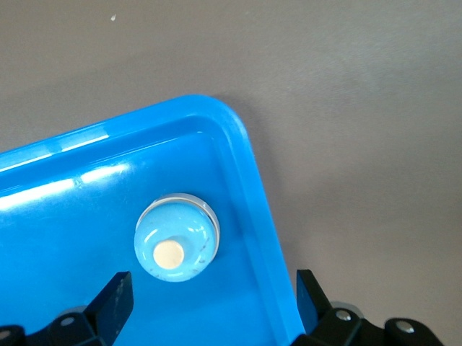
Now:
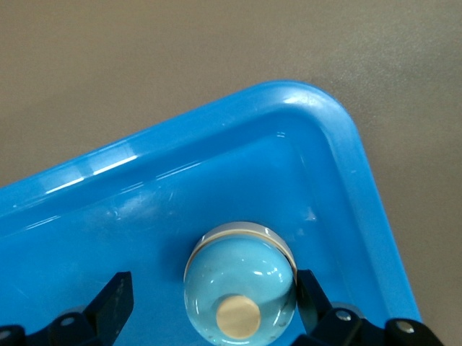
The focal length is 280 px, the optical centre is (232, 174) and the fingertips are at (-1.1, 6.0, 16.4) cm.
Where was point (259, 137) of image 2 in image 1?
[186, 132]
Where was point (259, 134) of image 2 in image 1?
[186, 130]
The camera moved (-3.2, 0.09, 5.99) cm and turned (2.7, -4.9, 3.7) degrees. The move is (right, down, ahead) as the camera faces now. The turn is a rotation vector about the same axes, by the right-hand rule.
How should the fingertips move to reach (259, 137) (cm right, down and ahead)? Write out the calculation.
Match in image 1: (186, 132)
Lens distortion: small
With the camera's turn undone = (186, 132) rotated by (-2.7, 4.9, -3.7) degrees = (208, 148)
Disparity in x = 208 - 259 = -51 px
Pixels from centre = 208 - 232 = -24 px
Depth = (focal length · move right - pixels from centre · move ahead) / disparity = (280 · (-3.2) - (-24) · 5.99) / (-51) = (-896 - (-143.76)) / (-51) = -752.24 / (-51) = 14.7 cm
Right of the camera = (x - centre x) · depth / focal length = (259 - 232) · 14.7 / 280 = 1.4 cm
Down from the camera = (y - centre y) · depth / focal length = (137 - 174) · 14.7 / 280 = -1.9 cm
From the fingertips = (right, down, depth) - fingertips = (1.4, -1.9, 14.7) - (-1.1, 6.0, 16.4) = (2.5, -7.9, -1.7) cm
Between the fingers? no
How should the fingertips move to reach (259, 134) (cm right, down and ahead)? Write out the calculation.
Match in image 1: (186, 130)
Lens distortion: small
With the camera's turn undone = (186, 130) rotated by (-2.7, 4.9, -3.7) degrees = (208, 146)
Disparity in x = 208 - 259 = -51 px
Pixels from centre = 208 - 232 = -24 px
Depth = (focal length · move right - pixels from centre · move ahead) / disparity = (280 · (-3.2) - (-24) · 5.99) / (-51) = (-896 - (-143.76)) / (-51) = -752.24 / (-51) = 14.7 cm
Right of the camera = (x - centre x) · depth / focal length = (259 - 232) · 14.7 / 280 = 1.4 cm
Down from the camera = (y - centre y) · depth / focal length = (134 - 174) · 14.7 / 280 = -2.1 cm
From the fingertips = (right, down, depth) - fingertips = (1.4, -2.1, 14.7) - (-1.1, 6.0, 16.4) = (2.5, -8.1, -1.7) cm
Between the fingers? no
